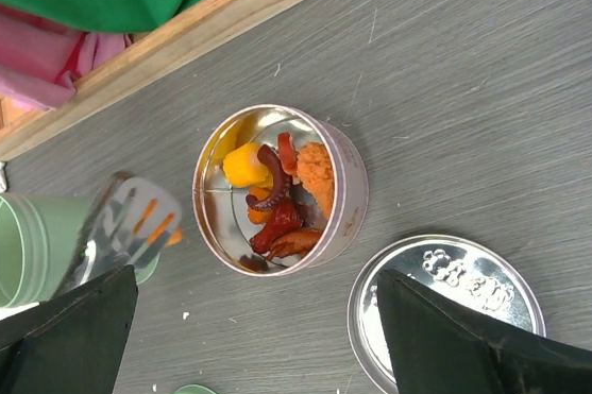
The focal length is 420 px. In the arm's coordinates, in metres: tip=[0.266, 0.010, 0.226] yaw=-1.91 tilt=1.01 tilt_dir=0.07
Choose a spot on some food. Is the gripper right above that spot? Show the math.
Food: pixel (315, 168)
Going straight down, the gripper lands at: (403, 252)
Gap right in the image ≈ -0.056 m
Gap up in the image ≈ 0.066 m
Image right, in the arm's axes = (cos(yaw), sin(yaw)) = (cos(-1.91), sin(-1.91)) = (-0.333, -0.943)
Image up, in the arm's axes = (-sin(yaw), cos(yaw)) = (0.943, -0.333)
Move = gap right * image right + gap up * image up = -0.056 * (-0.333, -0.943) + 0.066 * (0.943, -0.333) = (0.081, 0.031) m
Target = tip + move = (0.266, 0.010) + (0.081, 0.031) = (0.347, 0.041) m
Length of the move = sqrt(0.081^2 + 0.031^2) = 0.087 m
Lined up (within 0.02 m)? 0.087 >= 0.02, so no
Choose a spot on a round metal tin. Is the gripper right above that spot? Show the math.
Round metal tin: pixel (452, 264)
Going straight down, the gripper lands at: (403, 252)
Gap right in the image ≈ 0.035 m
Gap up in the image ≈ -0.009 m
Image right, in the arm's axes = (cos(yaw), sin(yaw)) = (cos(-1.91), sin(-1.91)) = (-0.333, -0.943)
Image up, in the arm's axes = (-sin(yaw), cos(yaw)) = (0.943, -0.333)
Move = gap right * image right + gap up * image up = 0.035 * (-0.333, -0.943) + (-0.009) * (0.943, -0.333) = (-0.020, -0.030) m
Target = tip + move = (0.266, 0.010) + (-0.020, -0.030) = (0.246, -0.020) m
Length of the move = sqrt((-0.020)^2 + (-0.030)^2) = 0.036 m
Lined up (within 0.02 m)? 0.036 >= 0.02, so no
